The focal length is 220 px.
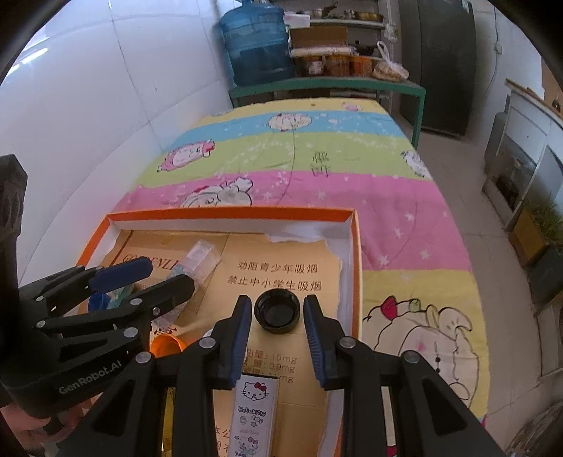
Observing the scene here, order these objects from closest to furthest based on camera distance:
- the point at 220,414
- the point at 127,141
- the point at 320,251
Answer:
1. the point at 220,414
2. the point at 320,251
3. the point at 127,141

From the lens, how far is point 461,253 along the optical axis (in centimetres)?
15.2

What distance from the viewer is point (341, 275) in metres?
0.155

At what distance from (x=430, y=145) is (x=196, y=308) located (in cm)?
182.2

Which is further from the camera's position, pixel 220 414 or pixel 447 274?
pixel 447 274

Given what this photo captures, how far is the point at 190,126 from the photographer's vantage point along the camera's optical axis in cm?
51.8

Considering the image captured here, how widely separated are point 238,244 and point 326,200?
10.0 cm

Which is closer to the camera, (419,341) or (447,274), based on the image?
(419,341)

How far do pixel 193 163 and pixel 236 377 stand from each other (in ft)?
1.123

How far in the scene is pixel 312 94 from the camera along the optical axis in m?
1.053

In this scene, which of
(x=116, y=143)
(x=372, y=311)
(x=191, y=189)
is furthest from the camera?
(x=116, y=143)

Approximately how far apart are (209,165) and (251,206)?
0.593 feet

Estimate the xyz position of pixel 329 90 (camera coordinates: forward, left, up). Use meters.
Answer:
(1.156, -0.333, 1.051)

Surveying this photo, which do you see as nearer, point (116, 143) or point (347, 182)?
point (347, 182)

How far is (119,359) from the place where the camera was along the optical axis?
0.062 metres

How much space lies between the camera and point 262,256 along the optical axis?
180mm

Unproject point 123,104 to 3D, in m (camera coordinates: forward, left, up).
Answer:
(0.279, 0.316, 0.286)

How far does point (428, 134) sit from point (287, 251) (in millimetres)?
1977

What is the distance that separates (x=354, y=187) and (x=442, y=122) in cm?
197.2

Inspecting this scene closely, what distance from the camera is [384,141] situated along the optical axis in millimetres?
287

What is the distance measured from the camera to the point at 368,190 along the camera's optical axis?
21.9 centimetres

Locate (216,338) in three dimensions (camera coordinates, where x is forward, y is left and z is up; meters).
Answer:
(0.082, 0.026, -0.039)

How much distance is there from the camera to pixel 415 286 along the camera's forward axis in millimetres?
145
